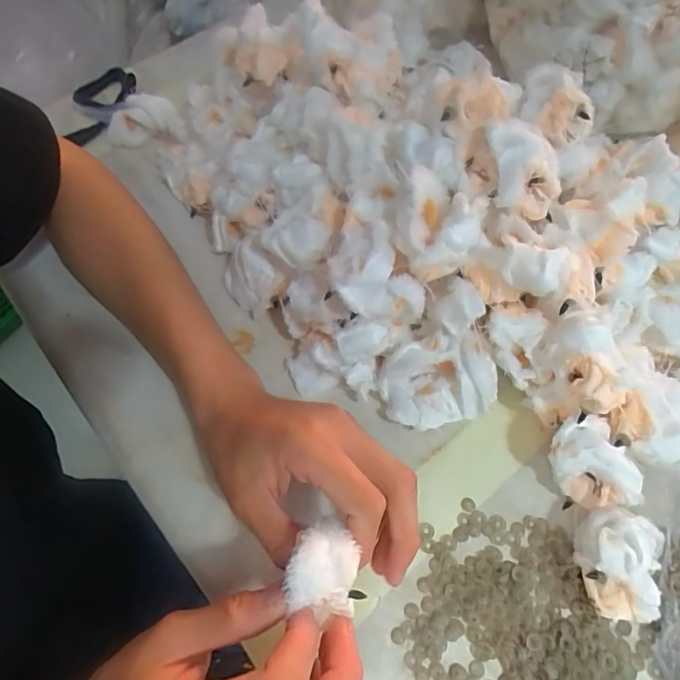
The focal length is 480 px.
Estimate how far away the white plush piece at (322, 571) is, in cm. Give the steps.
Opposite edges: (322, 520), (322, 624)
Real size: about 5.0 cm
Size in the image = 624 - 520 = 104 px
Distance = focal length * real size / size in the image = 480 * 5.0 / 104 = 23.1 cm
